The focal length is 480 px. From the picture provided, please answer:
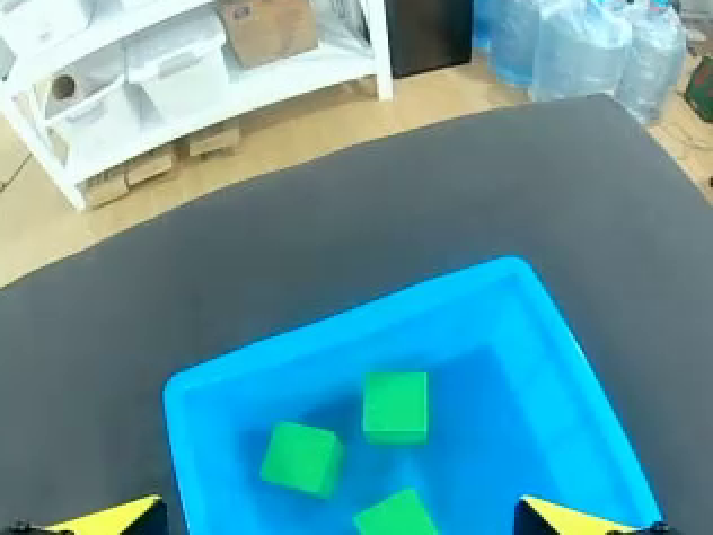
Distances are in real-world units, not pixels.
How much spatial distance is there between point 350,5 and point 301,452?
1704 mm

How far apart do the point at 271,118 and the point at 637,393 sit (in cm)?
152.4

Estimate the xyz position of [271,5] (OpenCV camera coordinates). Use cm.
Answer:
(-25.7, -82.2, 130.8)

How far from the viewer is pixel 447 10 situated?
1.417 metres

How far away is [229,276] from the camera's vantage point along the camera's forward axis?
0.308m

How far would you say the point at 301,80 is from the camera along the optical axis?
4.642 ft

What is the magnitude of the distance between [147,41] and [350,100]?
0.705m

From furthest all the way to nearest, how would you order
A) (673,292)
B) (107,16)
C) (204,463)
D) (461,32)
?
1. (461,32)
2. (107,16)
3. (673,292)
4. (204,463)

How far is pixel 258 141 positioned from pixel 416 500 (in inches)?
57.97

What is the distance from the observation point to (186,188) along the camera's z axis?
1.454 m

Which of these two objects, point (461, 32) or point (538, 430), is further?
point (461, 32)

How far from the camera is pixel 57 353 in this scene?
0.960ft

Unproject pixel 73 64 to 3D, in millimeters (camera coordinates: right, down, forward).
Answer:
(-809, -625, 1124)

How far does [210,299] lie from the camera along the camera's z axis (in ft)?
0.982

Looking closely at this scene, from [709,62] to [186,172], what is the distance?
196.5cm

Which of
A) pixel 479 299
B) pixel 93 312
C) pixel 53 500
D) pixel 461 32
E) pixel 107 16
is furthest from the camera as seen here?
pixel 461 32

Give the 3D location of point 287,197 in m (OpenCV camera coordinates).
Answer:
(-0.049, -0.051, 0.339)

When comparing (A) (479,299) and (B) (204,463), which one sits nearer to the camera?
(B) (204,463)

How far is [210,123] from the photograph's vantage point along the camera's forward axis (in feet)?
4.589

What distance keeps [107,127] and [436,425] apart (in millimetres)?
1429

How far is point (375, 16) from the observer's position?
1304mm

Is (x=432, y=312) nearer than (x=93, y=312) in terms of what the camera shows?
Yes

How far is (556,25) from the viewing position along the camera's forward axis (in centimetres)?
115.7
